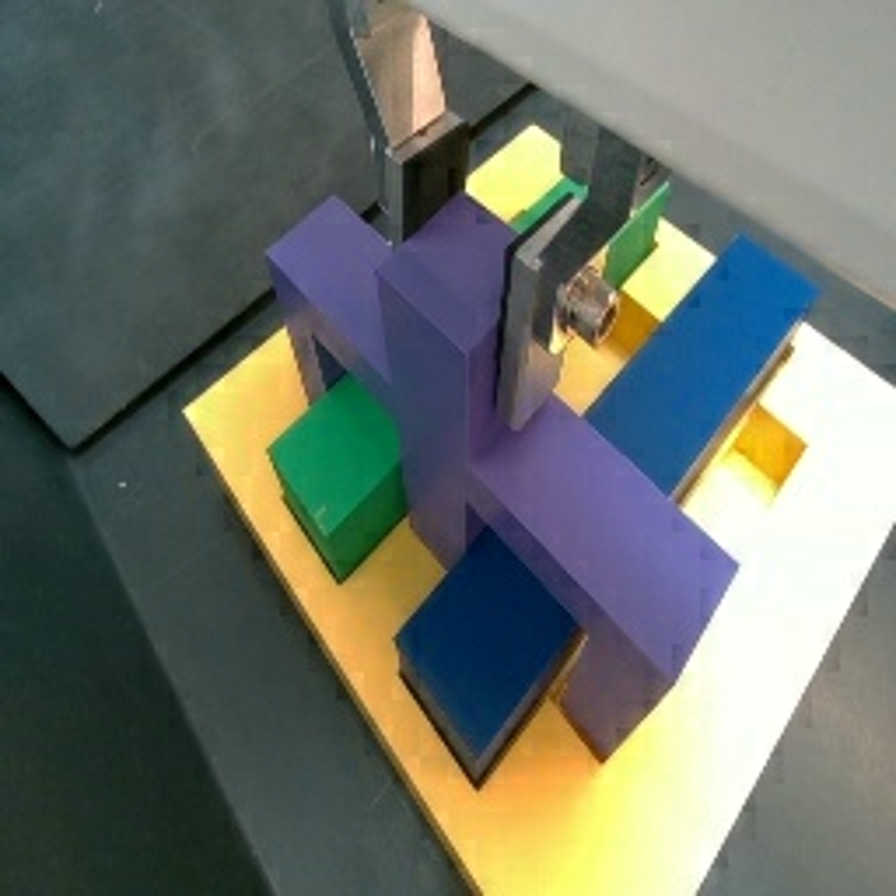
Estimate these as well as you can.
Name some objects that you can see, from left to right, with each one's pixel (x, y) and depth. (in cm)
1. green block: [341, 463]; 19.6 cm
2. blue block: [488, 642]; 16.4 cm
3. green block: [561, 190]; 25.1 cm
4. green block: [635, 239]; 25.6 cm
5. blue block: [684, 386]; 20.3 cm
6. yellow board: [803, 491]; 21.3 cm

